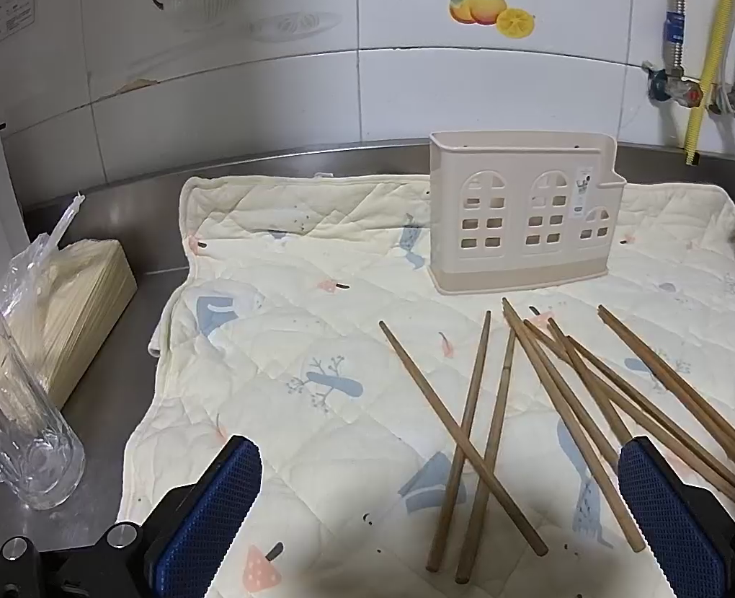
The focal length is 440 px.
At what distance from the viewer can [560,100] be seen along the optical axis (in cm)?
46.4

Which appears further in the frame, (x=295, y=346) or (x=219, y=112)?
(x=219, y=112)

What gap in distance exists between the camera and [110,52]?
1.306ft

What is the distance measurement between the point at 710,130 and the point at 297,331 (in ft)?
2.049

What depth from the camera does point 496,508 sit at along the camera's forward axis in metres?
0.230

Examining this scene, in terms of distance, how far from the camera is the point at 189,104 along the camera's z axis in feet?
1.469

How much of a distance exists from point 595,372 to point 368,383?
0.583 ft

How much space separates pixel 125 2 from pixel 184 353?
0.401 meters

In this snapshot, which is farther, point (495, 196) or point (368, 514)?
point (495, 196)

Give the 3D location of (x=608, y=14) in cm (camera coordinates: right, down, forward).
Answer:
(27.3, -35.2, 39.6)

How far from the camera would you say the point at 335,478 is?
25.9cm

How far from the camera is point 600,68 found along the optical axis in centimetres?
43.7

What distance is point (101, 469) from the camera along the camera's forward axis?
0.279 metres

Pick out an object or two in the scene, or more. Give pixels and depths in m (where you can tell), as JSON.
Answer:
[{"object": "beige utensil holder", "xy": [522, 214], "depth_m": 0.374}, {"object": "quilted cream mat", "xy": [306, 355], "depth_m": 0.359}, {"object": "glass mug", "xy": [3, 412]}]

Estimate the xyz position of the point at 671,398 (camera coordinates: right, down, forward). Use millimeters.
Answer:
(230, 76, 275)

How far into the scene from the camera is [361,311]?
0.404 m

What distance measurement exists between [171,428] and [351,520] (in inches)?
5.94

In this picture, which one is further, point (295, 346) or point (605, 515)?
point (295, 346)
